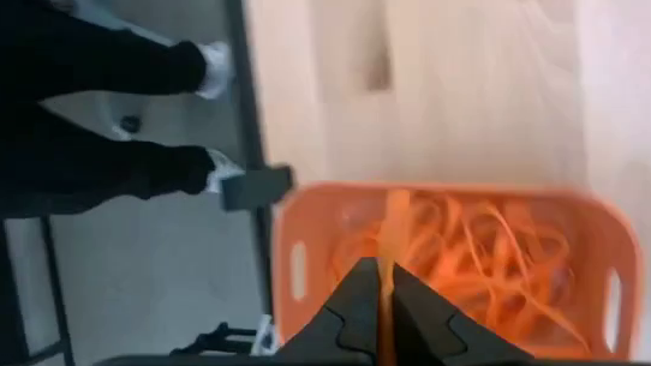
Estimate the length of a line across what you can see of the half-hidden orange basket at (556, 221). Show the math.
True size: about 15.6 cm
Opposite edges: (274, 258), (642, 278)
Size in pixels = sqrt((642 - 274)^2 + (278 - 258)^2) = 369 px
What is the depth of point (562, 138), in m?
0.196
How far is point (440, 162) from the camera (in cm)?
22.1
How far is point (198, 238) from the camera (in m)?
1.354
